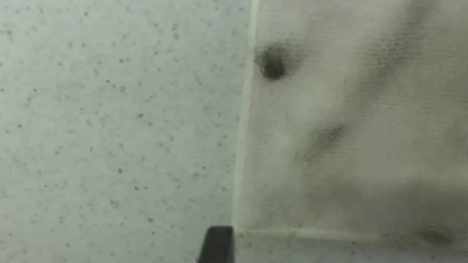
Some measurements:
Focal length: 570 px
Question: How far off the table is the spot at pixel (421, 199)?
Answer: 0 millimeters.

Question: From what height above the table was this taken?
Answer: 216 millimeters.

